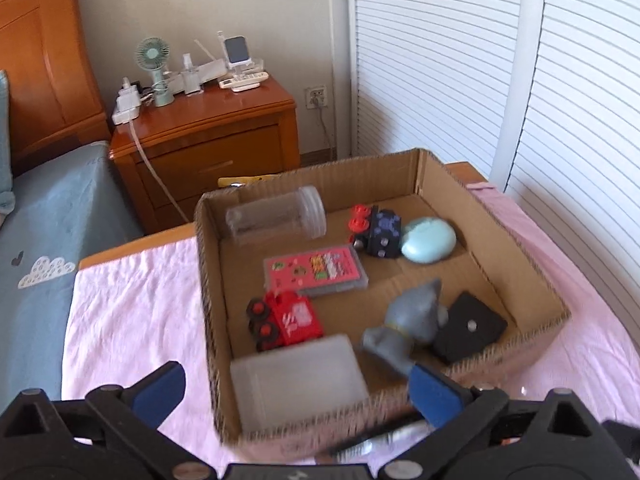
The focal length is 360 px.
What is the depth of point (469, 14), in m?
0.524
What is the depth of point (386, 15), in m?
0.798
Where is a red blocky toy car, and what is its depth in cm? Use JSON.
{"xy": [285, 321], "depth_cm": 26.5}
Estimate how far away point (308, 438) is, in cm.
19.8
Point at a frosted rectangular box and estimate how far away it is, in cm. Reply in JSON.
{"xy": [302, 386], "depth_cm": 22.2}
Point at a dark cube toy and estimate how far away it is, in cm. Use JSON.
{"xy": [381, 234], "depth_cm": 32.2}
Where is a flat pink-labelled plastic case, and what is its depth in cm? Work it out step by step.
Location: (315, 271)
Edges: (265, 281), (361, 265)
Size in the image = sqrt((361 - 265)**2 + (281 - 265)**2) = 97 px
Actual size ~ 8.7 cm
Distance = focal length * actual size / size in the image = 360 * 8.7 / 97 = 32.3 cm
